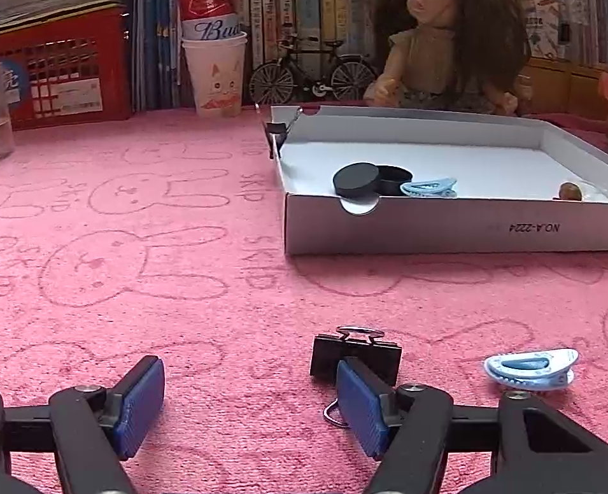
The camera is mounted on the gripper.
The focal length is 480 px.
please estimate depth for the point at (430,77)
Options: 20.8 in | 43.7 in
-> 20.8 in
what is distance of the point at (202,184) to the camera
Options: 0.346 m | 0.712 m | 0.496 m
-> 0.346 m
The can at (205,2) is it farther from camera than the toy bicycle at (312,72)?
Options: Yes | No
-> No
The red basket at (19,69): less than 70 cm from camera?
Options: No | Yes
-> Yes
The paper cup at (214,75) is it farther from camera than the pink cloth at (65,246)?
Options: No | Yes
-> Yes
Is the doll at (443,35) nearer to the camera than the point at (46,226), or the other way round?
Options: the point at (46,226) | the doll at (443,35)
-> the point at (46,226)
